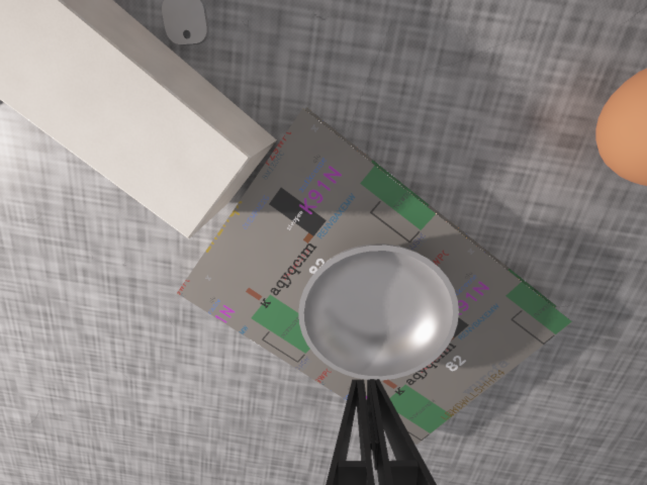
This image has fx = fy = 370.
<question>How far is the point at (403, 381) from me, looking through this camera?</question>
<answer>Approx. 242 millimetres</answer>
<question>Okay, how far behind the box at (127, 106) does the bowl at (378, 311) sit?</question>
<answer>Approx. 73 millimetres</answer>
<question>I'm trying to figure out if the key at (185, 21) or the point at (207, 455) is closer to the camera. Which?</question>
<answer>The key at (185, 21)</answer>
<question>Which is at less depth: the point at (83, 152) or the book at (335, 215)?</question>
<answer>The point at (83, 152)</answer>
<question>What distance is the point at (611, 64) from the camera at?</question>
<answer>Approx. 182 millimetres</answer>
